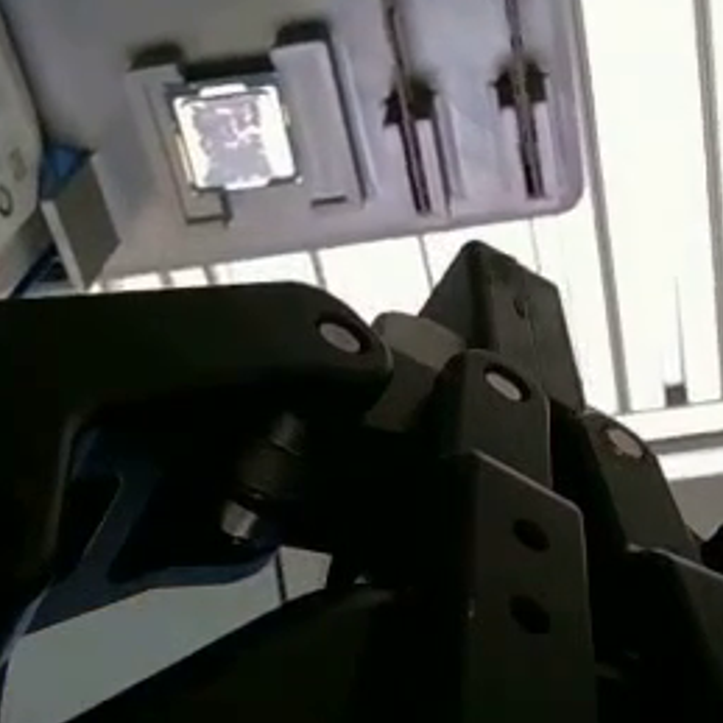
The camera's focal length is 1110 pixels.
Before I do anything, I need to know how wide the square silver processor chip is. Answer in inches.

I'd say 1.4 inches.

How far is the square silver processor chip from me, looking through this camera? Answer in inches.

About 13.7 inches.

